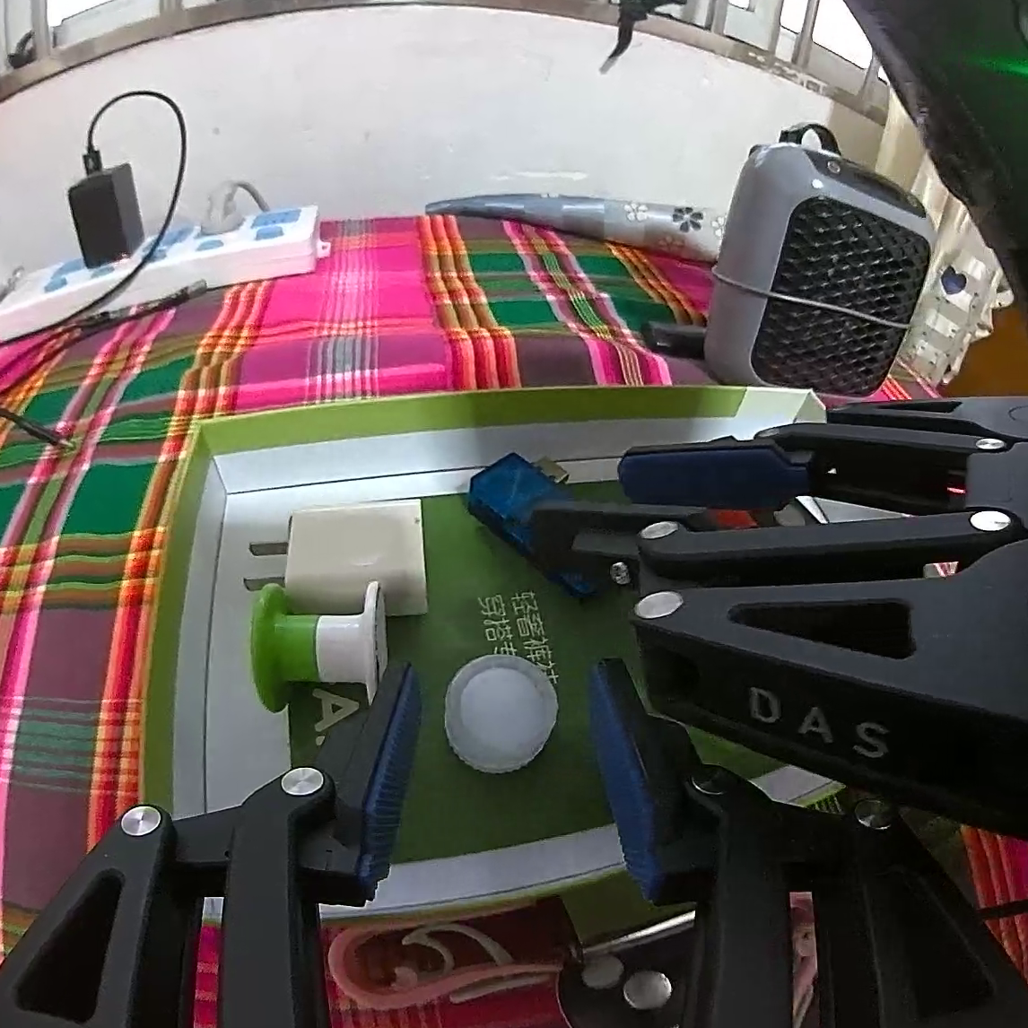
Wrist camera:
**Question:** If a tracker's offset is estimated x minus true x (rightward positive), and it put the estimate on the white round cap at <501, 712> when the truth was the green-and-white spool, is the offset positive or negative?
**Answer:** positive

**Question:** Reading the image from left to right, which do you come to first, the white round cap at <501, 712> or the green-and-white spool?
**Answer:** the green-and-white spool

**Question:** Which side should I shove the white charger from, right or left, so it slides out of the frame across the closer side edge?
**Answer:** right

**Question:** Suppose the photo fades out column by column, beginning on the left. Is the white charger gone before the middle of the picture?
**Answer:** yes

